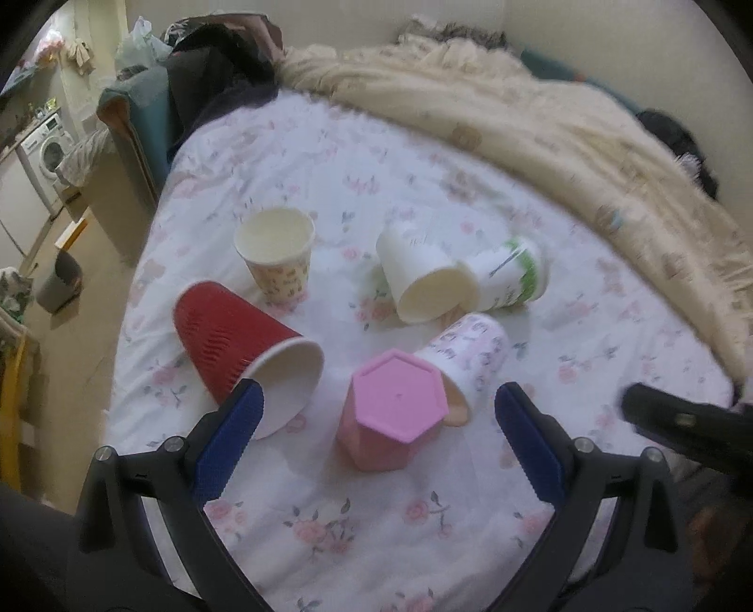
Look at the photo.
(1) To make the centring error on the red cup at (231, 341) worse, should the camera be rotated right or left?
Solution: right
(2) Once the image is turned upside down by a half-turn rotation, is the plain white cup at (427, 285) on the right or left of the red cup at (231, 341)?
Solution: left
